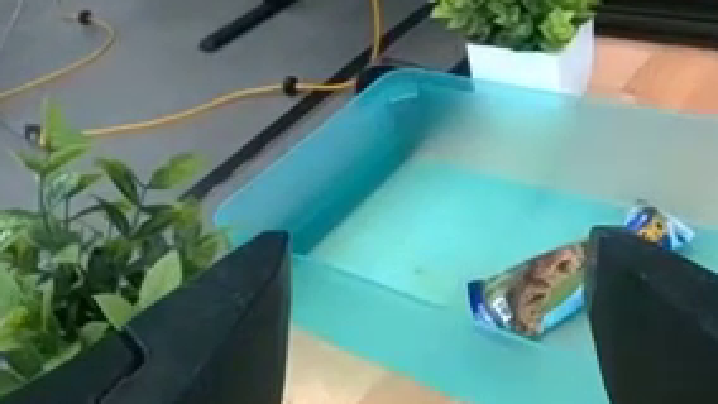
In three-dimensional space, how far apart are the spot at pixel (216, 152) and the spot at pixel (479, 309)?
204.7 cm.
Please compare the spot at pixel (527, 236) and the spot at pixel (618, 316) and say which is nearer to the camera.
The spot at pixel (618, 316).
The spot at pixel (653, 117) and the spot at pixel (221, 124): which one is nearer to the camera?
The spot at pixel (653, 117).
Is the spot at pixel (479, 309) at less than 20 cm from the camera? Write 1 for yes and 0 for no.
0
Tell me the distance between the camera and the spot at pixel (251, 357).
8.6 cm.
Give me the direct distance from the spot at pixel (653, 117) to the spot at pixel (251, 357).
41.1 cm.
